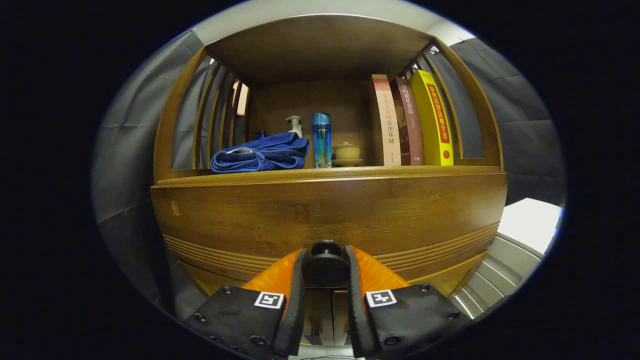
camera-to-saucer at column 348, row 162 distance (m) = 0.442
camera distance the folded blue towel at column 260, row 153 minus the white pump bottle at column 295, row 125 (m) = -0.215
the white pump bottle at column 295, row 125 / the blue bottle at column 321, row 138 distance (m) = 0.106
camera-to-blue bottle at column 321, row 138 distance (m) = 0.455
